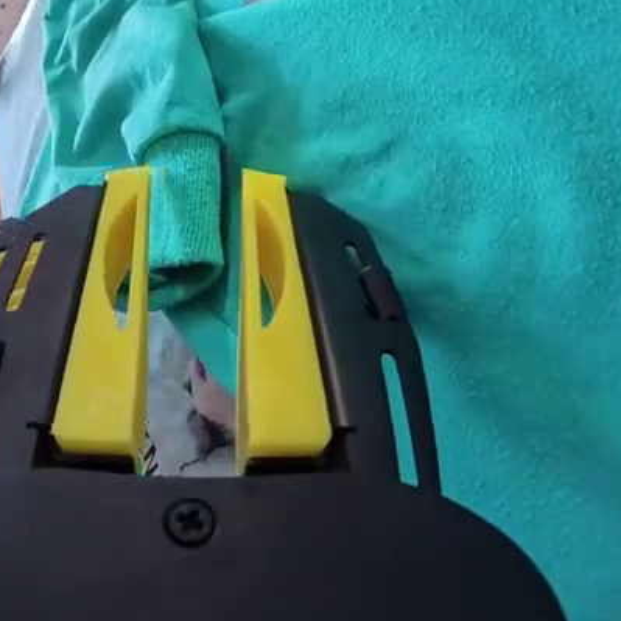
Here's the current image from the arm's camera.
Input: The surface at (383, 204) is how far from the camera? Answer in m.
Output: 0.141
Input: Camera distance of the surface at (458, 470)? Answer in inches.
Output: 5.2
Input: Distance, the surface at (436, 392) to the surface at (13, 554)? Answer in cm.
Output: 11.7
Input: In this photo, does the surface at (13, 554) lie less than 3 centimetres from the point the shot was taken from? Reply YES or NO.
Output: NO
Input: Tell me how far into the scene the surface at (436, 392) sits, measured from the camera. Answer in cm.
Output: 13.5
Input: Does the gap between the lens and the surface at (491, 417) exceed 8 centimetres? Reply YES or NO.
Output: YES
